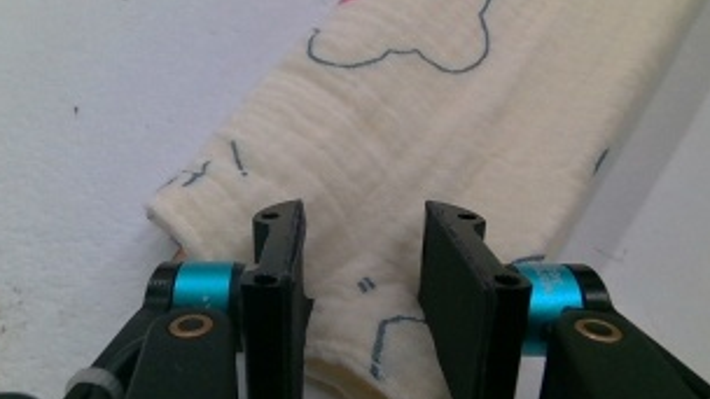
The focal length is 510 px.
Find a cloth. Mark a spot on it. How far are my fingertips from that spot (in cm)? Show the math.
Where the fingertips would meet: pixel (358, 255), depth ≈ 11.4 cm
Cloth: pixel (458, 94), depth ≈ 12.9 cm
Ahead = object depth - fingertip depth = 12.9 - 11.4 = 1.5 cm
Right of the fingertips ≈ 2.7 cm
Down from the fingertips ≈ -4.0 cm
Total distance = √(ahead² + right² + down²) = √(1.5² + 2.7² + (-4.0)²) = 5.1 cm
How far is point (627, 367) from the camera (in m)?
0.060
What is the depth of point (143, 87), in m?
0.147
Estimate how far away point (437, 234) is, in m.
0.089
